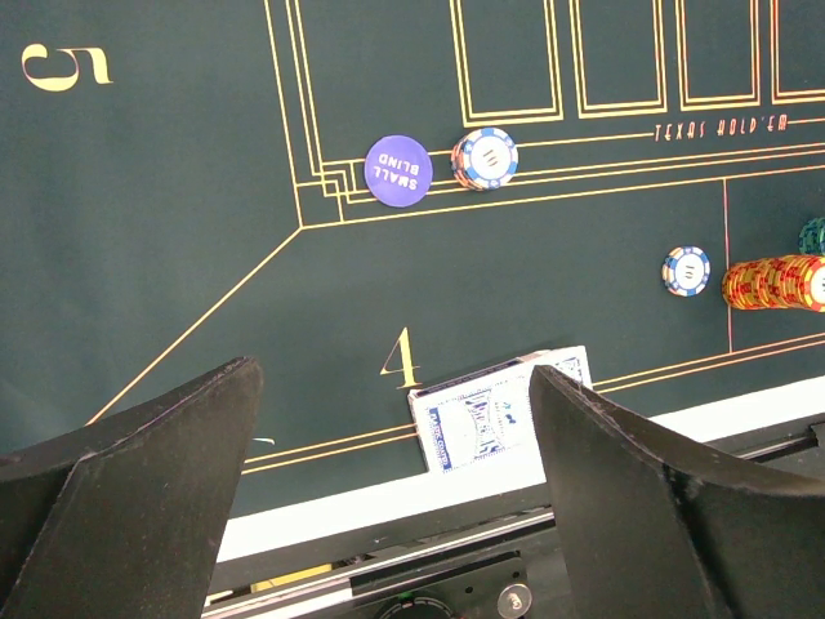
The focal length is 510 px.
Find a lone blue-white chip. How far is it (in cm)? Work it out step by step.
Location: (686, 271)
Opposite edges: (685, 246), (685, 297)
Size in pixels = 297 - 246 = 51 px
Physical size ≈ 4.1 cm
Distance = focal length × physical size / size in pixels = 510 × 4.1 / 51 = 41.0 cm
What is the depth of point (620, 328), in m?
0.41
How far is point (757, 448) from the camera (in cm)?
46.7
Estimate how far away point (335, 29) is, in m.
0.33
